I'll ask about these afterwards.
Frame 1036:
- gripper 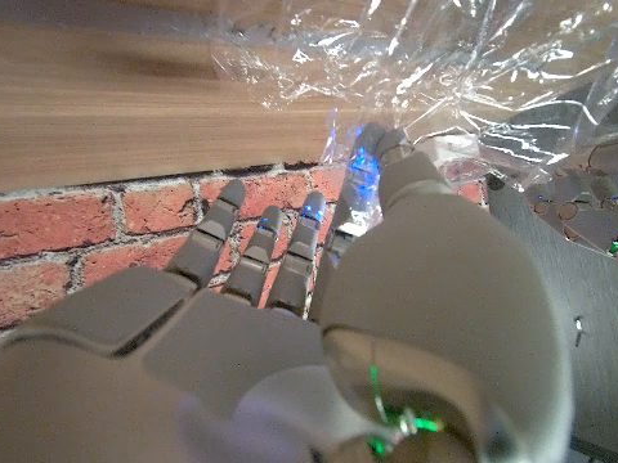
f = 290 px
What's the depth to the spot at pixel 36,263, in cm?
31.7
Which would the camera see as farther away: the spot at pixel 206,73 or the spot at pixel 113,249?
spot at pixel 113,249
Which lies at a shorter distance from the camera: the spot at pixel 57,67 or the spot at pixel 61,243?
spot at pixel 57,67
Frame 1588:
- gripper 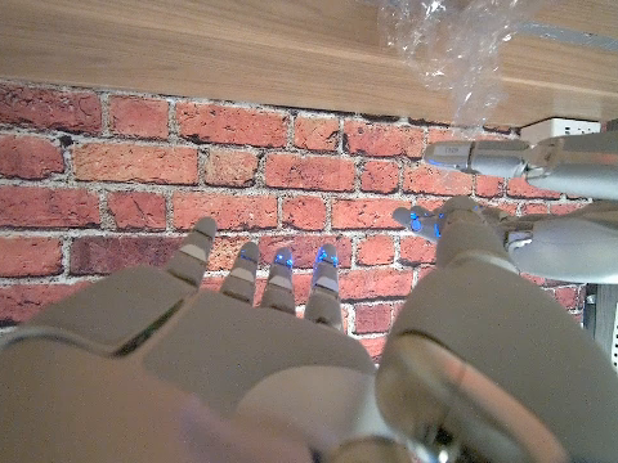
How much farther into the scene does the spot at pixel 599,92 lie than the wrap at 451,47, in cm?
13.6
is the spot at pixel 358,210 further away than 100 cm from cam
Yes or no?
No
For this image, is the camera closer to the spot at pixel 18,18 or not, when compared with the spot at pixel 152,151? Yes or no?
Yes
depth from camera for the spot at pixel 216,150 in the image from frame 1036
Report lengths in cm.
33.5
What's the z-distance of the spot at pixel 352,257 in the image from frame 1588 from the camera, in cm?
57.2
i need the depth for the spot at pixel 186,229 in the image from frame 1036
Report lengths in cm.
39.5
